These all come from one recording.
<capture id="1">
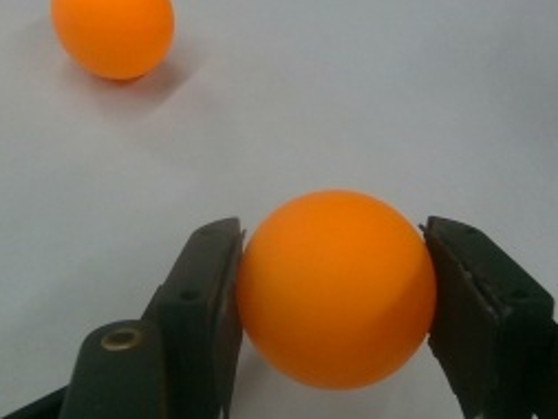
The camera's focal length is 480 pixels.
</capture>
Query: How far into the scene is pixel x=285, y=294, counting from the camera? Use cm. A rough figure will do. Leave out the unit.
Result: 8
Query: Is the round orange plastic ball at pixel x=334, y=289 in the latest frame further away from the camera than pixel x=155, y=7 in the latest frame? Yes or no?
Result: no
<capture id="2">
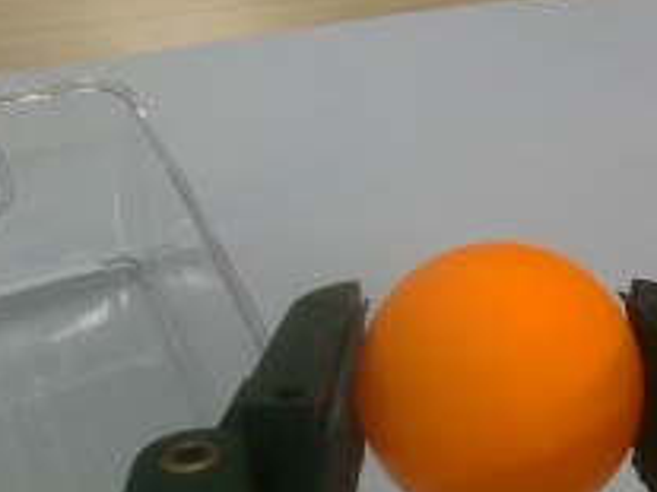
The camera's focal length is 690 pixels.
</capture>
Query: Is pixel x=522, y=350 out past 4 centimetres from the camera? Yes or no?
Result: yes
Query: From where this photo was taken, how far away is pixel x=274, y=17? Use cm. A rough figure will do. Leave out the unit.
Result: 40
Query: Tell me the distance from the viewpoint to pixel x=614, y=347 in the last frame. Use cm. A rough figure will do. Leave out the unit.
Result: 8
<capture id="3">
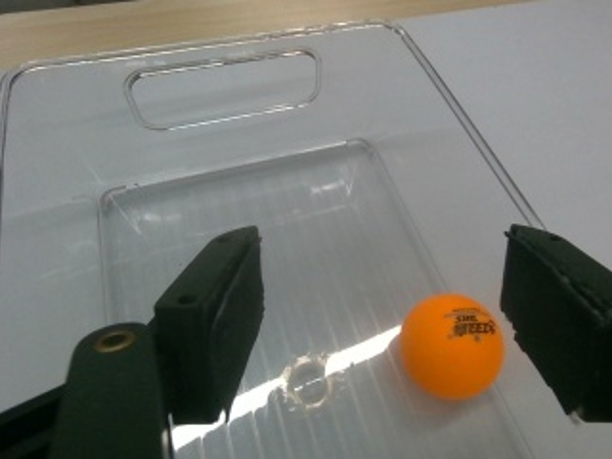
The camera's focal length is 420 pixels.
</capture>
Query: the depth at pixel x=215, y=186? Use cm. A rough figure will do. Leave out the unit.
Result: 23
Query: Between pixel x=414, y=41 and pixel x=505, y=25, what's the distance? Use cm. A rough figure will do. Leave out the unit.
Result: 8
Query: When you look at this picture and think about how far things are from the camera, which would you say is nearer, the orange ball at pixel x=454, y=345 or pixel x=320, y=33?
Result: orange ball at pixel x=454, y=345
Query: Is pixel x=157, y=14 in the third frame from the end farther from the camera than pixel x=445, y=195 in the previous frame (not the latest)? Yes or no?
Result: no
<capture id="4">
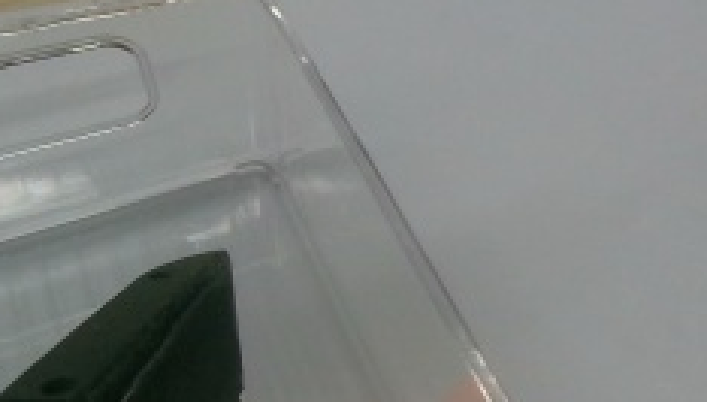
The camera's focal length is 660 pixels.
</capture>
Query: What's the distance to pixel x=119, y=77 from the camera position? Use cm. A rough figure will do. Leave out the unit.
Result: 28
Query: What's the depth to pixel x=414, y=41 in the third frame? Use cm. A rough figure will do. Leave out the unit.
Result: 30
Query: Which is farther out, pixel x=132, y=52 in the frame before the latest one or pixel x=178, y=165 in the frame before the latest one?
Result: pixel x=178, y=165 in the frame before the latest one
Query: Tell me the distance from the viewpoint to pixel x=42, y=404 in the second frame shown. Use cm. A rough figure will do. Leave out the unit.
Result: 22
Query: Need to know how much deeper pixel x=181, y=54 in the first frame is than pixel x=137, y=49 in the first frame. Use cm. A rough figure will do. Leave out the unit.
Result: 3
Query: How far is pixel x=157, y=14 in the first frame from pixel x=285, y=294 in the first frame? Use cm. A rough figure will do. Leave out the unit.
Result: 12
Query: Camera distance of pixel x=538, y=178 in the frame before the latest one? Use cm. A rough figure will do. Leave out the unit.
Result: 24
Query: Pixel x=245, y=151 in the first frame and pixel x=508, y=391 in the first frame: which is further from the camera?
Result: pixel x=245, y=151 in the first frame
